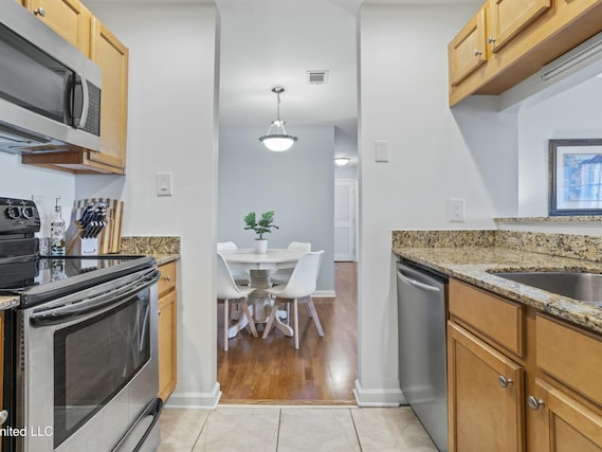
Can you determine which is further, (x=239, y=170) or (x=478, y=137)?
(x=239, y=170)

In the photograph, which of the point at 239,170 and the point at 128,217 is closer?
the point at 128,217

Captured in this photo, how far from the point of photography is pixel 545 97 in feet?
5.91

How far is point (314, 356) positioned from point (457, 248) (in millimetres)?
1376

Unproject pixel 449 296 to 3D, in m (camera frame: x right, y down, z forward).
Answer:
(0.56, 0.27, 1.36)

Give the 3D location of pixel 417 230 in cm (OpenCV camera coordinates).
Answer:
(67, 2, 206)

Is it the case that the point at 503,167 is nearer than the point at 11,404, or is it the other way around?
the point at 11,404

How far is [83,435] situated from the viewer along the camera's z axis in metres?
1.01

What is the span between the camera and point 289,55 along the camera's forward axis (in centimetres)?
284

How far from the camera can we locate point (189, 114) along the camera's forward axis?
202 cm

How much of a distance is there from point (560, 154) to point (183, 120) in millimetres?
2148

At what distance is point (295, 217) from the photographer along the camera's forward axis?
4.96 metres

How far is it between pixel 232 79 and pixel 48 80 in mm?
2221

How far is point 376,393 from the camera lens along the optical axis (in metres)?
1.99

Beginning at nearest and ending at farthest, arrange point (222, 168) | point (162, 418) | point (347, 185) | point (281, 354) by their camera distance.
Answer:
point (162, 418) → point (281, 354) → point (222, 168) → point (347, 185)

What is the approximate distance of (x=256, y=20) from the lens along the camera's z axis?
2.33m

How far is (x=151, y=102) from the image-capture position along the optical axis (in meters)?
2.02

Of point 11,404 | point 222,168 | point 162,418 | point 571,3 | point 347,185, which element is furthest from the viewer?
point 347,185

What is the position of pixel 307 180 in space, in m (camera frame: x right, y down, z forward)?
(0.09, -0.63, 4.95)

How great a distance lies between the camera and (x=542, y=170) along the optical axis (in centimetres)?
212

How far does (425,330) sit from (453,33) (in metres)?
1.69

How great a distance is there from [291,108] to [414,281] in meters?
3.01

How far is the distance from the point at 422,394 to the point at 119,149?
6.41 feet
